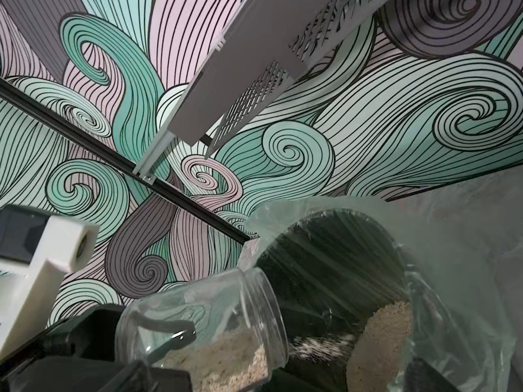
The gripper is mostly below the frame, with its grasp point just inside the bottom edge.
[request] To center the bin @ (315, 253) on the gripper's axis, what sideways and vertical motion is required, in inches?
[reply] 1.8 right; 2.9 down
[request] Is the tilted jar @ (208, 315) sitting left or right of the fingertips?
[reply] left
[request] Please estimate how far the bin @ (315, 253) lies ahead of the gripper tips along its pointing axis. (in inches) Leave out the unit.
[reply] 7.2
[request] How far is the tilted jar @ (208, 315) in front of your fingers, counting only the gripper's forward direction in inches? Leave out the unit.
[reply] 3.0
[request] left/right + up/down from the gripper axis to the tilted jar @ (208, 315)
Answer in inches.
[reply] 1.7 left; 1.9 down
